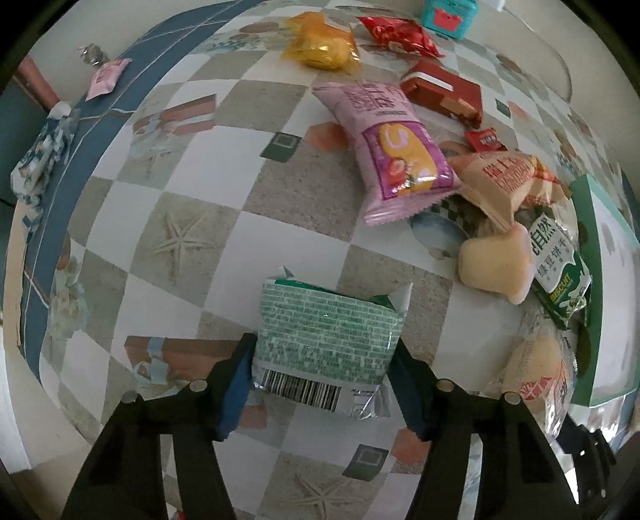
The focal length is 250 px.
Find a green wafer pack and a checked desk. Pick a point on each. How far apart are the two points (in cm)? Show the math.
Green wafer pack: at (327, 332), depth ≈ 9.6 cm
Checked desk: at (192, 189), depth ≈ 13.7 cm
Gap across the image ≈ 11.6 cm
Depth gap = 13.7 - 9.6 = 4.1 cm
Distance = sqrt(gap across the image^2 + depth gap^2) = sqrt(11.6^2 + 4.1^2) = 12.3 cm
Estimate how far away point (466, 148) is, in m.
0.146
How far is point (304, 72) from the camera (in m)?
0.157
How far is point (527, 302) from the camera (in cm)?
12.5
